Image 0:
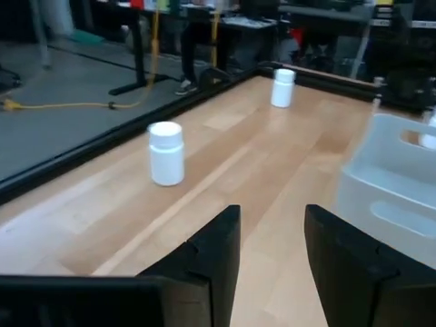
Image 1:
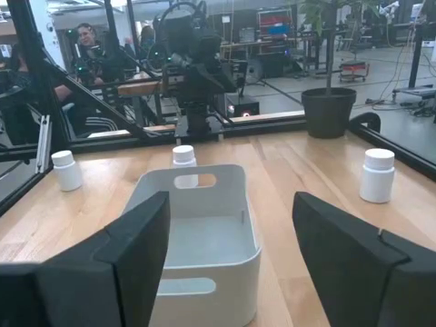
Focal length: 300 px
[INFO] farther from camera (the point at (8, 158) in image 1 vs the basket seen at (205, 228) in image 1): the point at (8, 158) in image 1
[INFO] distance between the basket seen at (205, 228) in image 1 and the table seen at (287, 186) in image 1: 6.7 inches
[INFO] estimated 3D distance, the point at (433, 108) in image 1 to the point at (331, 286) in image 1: 175.6 inches
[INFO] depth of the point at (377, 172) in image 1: 16.4 inches
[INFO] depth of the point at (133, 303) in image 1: 2.7 inches
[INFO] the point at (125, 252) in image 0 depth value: 11.2 inches
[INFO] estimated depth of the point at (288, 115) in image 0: 23.0 inches
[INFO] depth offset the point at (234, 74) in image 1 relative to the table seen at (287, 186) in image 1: 5.0 inches
